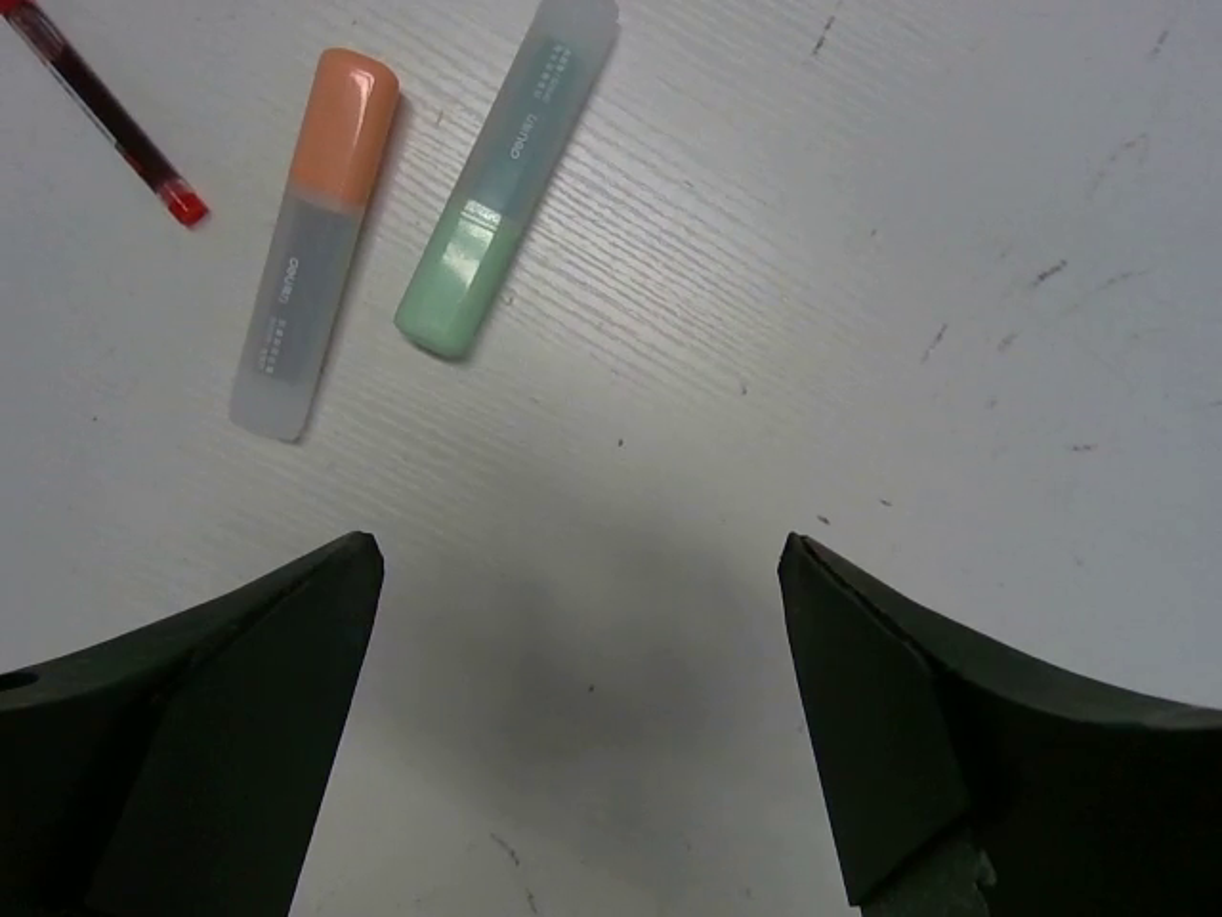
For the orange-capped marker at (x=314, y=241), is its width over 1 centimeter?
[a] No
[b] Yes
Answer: b
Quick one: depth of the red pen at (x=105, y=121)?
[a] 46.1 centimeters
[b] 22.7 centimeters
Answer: b
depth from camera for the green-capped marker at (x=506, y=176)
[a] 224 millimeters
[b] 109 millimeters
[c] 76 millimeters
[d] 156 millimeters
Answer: a
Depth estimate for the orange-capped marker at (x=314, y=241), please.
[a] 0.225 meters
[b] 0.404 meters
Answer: a
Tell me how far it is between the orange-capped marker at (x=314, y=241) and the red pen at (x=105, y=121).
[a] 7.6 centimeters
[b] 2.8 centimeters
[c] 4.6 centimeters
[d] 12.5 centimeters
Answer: a
